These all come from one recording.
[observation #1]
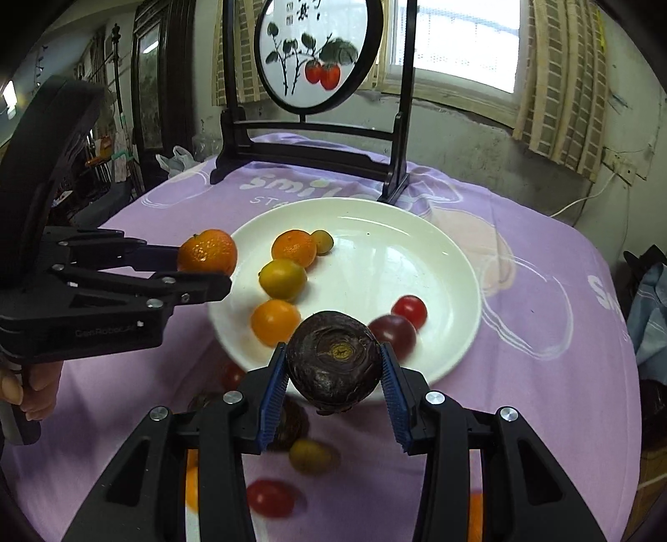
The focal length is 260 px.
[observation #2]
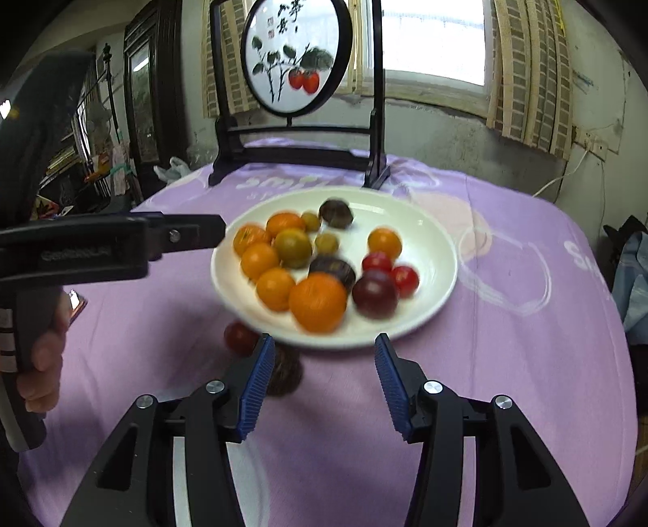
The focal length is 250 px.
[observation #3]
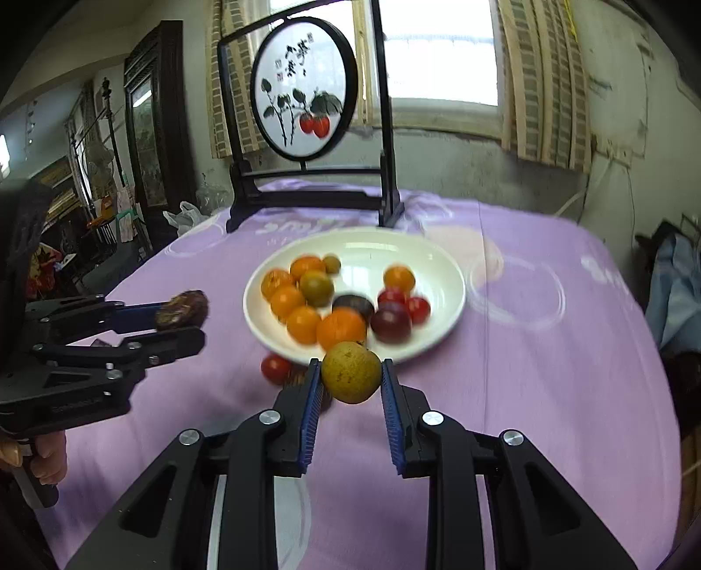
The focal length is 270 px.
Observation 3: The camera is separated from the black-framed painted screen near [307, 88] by 0.35 m.
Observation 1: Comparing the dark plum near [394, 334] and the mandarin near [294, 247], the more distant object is the mandarin.
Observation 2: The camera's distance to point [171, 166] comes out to 0.98 m.
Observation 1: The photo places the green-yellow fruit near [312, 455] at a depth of 0.13 m.
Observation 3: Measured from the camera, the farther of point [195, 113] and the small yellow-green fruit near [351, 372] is point [195, 113].
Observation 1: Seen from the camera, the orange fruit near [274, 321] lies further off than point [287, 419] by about 0.03 m.
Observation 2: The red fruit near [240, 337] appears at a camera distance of 0.18 m.
